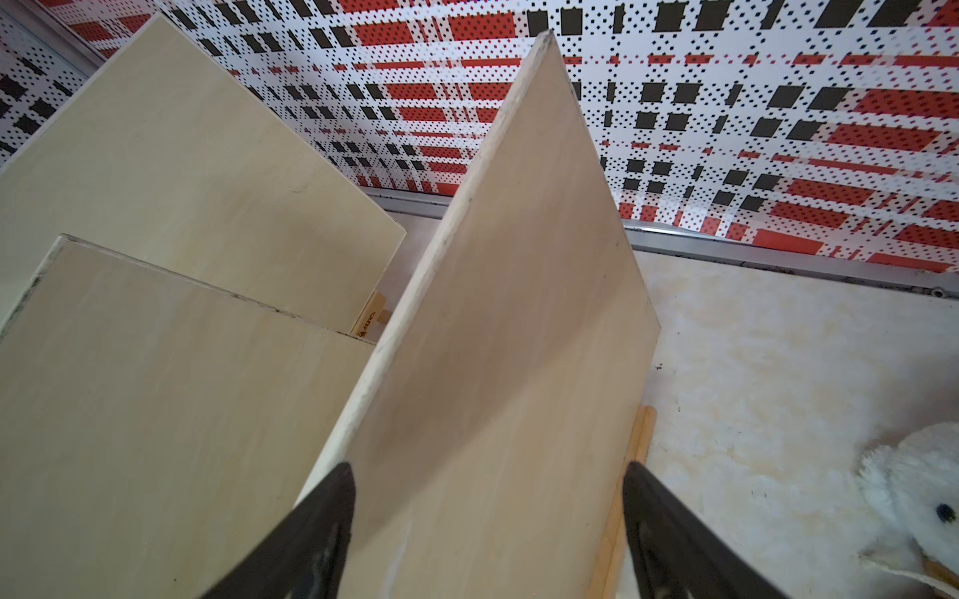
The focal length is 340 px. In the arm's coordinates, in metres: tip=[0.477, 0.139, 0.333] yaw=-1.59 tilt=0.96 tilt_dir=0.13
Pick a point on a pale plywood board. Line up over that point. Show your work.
Pale plywood board: at (481, 433)
Where the gripper would land: (520, 484)
Error right in the picture ≈ -0.012 m
Error up in the picture ≈ 0.019 m
Picture right, in the arm's axes = (cos(yaw), sin(yaw)) = (cos(-1.59), sin(-1.59)) = (-0.019, -1.000)
Picture up, in the arm's axes = (-sin(yaw), cos(yaw)) = (1.000, -0.019)
Move = error right * picture right + error up * picture up = -0.012 * (-0.019, -1.000) + 0.019 * (1.000, -0.019) = (0.019, 0.012) m
Goal = tip + move = (0.477, 0.139) + (0.019, 0.012) = (0.496, 0.151) m
Length of the move = sqrt(0.019^2 + 0.012^2) = 0.022 m
Lined up already (within 0.02 m)? 0.022 >= 0.02, so no
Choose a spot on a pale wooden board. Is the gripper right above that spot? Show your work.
Pale wooden board: at (165, 169)
Where the gripper would land: (520, 484)
Error right in the picture ≈ -0.308 m
Error up in the picture ≈ 0.231 m
Picture right, in the arm's axes = (cos(yaw), sin(yaw)) = (cos(-1.59), sin(-1.59)) = (-0.019, -1.000)
Picture up, in the arm's axes = (-sin(yaw), cos(yaw)) = (1.000, -0.019)
Move = error right * picture right + error up * picture up = -0.308 * (-0.019, -1.000) + 0.231 * (1.000, -0.019) = (0.237, 0.304) m
Goal = tip + move = (0.477, 0.139) + (0.237, 0.304) = (0.714, 0.443) m
Length of the move = sqrt(0.237^2 + 0.304^2) = 0.385 m
Lined up (within 0.02 m)? 0.385 >= 0.02, so no
